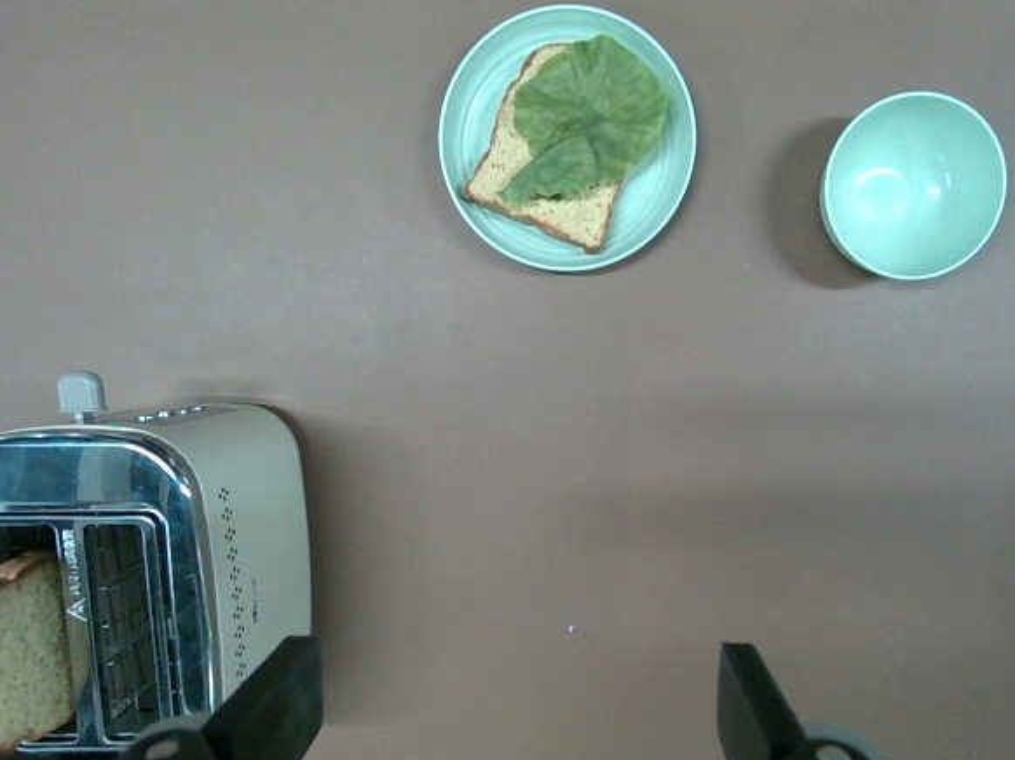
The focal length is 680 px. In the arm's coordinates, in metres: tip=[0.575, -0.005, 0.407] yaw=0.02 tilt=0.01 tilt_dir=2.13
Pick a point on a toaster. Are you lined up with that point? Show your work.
Toaster: at (168, 511)
Where the gripper would land: (553, 458)
Gap right in the picture ≈ -0.223 m
Gap up in the picture ≈ -0.004 m
Picture right, in the arm's axes = (cos(yaw), sin(yaw)) = (cos(0.02), sin(0.02)) = (1.000, 0.020)
Picture up, in the arm's axes = (-sin(yaw), cos(yaw)) = (-0.020, 1.000)
Move = gap right * picture right + gap up * picture up = -0.223 * (1.000, 0.020) + (-0.004) * (-0.020, 1.000) = (-0.223, -0.008) m
Goal = tip + move = (0.575, -0.005) + (-0.223, -0.008) = (0.352, -0.013) m
Length of the move = sqrt((-0.223)^2 + (-0.008)^2) = 0.223 m
Lined up (within 0.02 m)? 0.223 >= 0.02, so no
